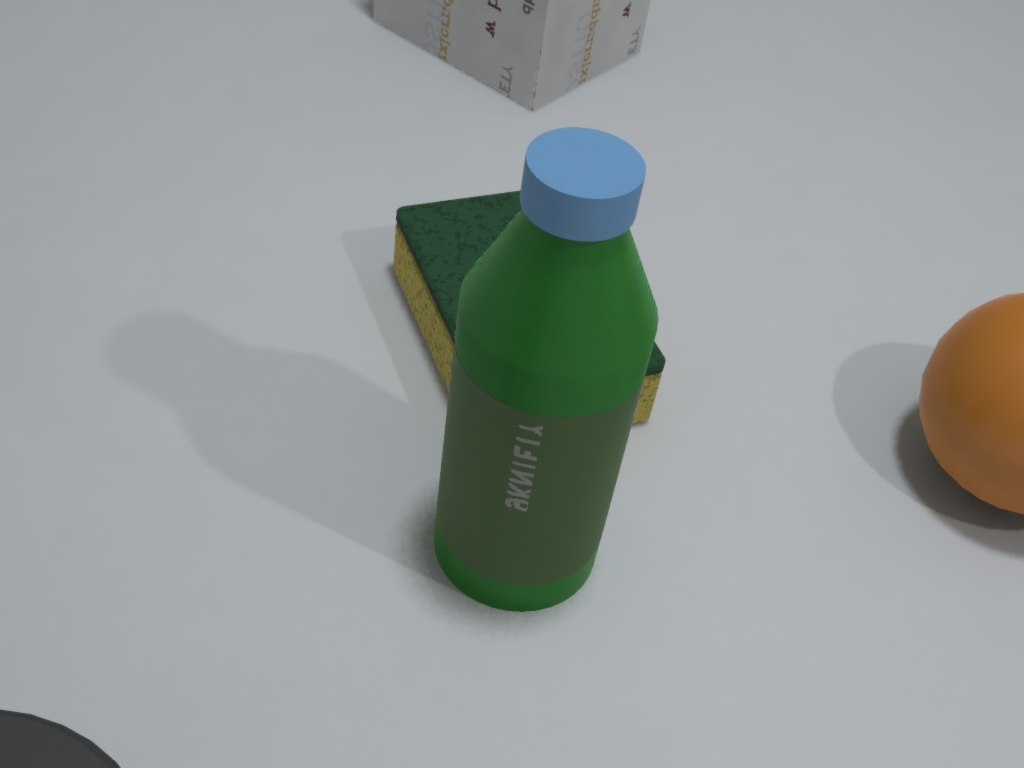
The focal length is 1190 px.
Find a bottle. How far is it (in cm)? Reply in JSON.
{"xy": [546, 377], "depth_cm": 30.8}
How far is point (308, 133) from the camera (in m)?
0.56
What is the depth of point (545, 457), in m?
0.33
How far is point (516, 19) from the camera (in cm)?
56.7
